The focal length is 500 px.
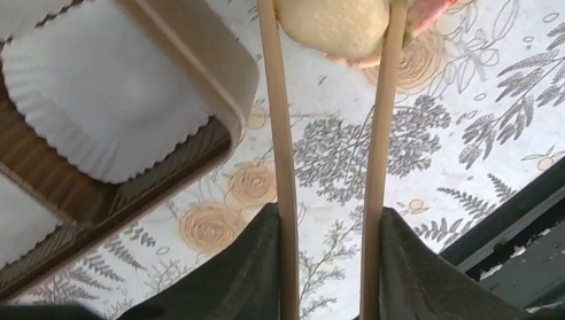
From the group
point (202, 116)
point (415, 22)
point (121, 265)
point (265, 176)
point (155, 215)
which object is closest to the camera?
point (415, 22)

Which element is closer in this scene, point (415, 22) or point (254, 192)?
point (415, 22)

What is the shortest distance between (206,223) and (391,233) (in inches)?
7.49

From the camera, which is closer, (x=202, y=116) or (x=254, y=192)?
(x=202, y=116)

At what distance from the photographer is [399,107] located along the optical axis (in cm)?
24.0

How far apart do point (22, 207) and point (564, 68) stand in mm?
292

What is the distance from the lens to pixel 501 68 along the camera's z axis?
0.735 feet

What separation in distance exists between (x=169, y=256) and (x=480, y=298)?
9.96 inches

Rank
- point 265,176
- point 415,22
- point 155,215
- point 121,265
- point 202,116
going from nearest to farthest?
point 415,22, point 202,116, point 265,176, point 155,215, point 121,265

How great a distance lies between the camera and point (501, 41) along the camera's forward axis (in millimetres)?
217

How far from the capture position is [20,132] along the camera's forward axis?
0.757 feet

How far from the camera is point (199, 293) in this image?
0.084m

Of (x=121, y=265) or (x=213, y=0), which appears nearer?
(x=213, y=0)

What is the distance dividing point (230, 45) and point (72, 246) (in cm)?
11.6

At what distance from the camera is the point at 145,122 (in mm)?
248

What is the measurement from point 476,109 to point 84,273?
251 mm

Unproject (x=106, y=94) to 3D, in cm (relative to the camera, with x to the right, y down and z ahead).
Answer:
(-8.2, -3.1, 24.3)

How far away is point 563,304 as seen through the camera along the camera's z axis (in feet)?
0.993

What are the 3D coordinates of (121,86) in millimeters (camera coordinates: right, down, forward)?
(-74, -34, 240)

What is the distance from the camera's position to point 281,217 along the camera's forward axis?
131 mm

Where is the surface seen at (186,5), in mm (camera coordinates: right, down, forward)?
(-37, -62, 201)

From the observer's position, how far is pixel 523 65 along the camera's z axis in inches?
8.76
